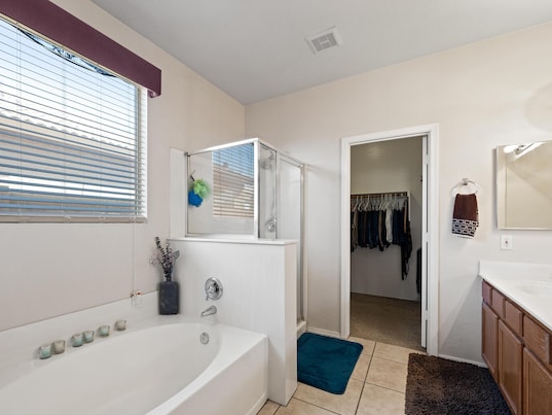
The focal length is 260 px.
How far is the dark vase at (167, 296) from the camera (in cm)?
217.2
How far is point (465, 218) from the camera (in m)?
2.143
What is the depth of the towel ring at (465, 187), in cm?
219.1
